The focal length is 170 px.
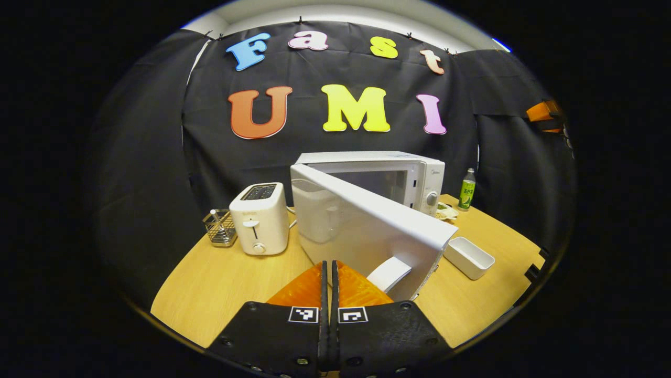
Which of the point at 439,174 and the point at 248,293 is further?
the point at 439,174

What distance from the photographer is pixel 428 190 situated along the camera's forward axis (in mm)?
418

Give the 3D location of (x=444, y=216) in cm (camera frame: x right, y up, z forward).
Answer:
(42.9, -11.4, 54.8)

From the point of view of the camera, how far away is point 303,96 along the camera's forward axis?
2.223 ft

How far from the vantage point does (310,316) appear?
2.30 inches

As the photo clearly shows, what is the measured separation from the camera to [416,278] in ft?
0.352

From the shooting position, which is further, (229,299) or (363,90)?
(363,90)

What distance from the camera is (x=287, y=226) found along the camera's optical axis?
0.474 m

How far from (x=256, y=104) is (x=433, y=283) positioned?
0.973 meters

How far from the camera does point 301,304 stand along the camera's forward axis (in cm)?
7.5

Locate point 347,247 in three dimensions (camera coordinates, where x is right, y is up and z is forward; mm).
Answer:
(15, -78, 193)

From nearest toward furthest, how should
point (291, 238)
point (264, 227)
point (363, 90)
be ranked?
point (264, 227) < point (291, 238) < point (363, 90)

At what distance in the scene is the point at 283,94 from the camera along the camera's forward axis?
2.130ft

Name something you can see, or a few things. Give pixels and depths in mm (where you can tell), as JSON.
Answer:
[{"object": "white rectangular tray", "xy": [468, 257]}, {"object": "green bottle", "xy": [466, 189], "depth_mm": 550}, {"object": "white microwave", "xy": [378, 170]}, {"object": "wire basket", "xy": [219, 228]}, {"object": "white handle", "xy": [389, 273], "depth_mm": 113}, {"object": "white toaster", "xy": [259, 218], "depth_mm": 345}]

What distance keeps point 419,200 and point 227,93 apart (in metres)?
0.966

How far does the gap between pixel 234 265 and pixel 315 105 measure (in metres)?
0.791

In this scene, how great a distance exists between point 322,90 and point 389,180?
603 mm

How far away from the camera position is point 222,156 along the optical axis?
63.5 cm
